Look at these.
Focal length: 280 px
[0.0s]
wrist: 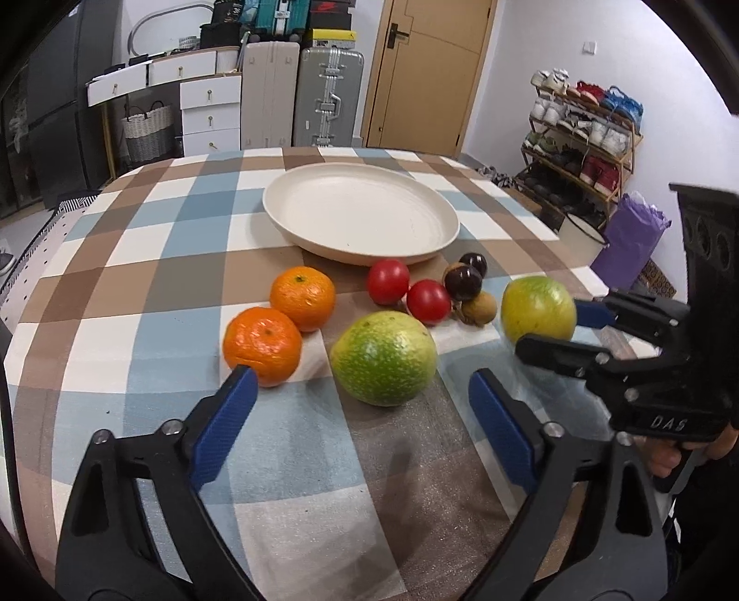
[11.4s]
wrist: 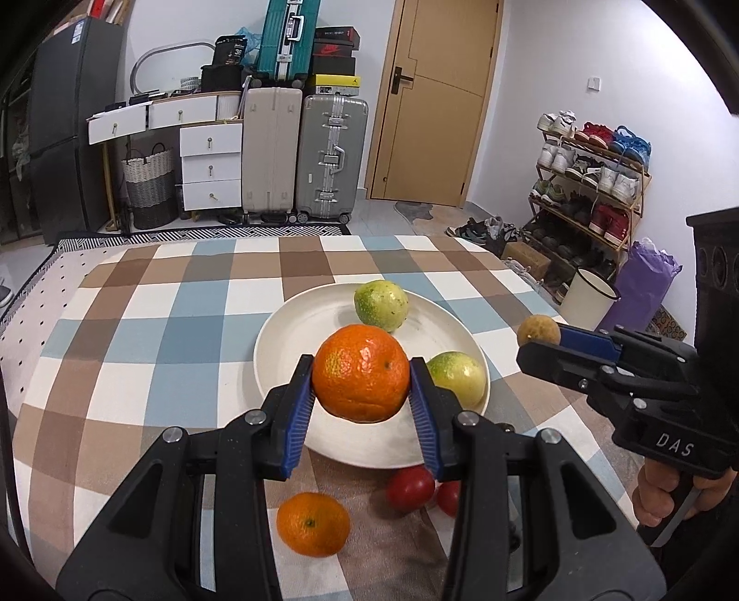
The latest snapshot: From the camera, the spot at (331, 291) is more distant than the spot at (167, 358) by 9.3 centimetres.
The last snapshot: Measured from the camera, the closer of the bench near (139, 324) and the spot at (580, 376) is the spot at (580, 376).
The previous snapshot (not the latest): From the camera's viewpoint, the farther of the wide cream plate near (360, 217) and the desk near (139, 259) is the wide cream plate.
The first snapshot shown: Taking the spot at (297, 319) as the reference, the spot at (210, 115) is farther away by 110.8 centimetres.
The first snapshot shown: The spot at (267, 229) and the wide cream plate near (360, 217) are 10.8 centimetres apart.
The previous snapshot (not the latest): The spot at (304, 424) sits 15.1 centimetres from the camera.
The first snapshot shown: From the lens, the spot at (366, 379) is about 14.1 centimetres away.
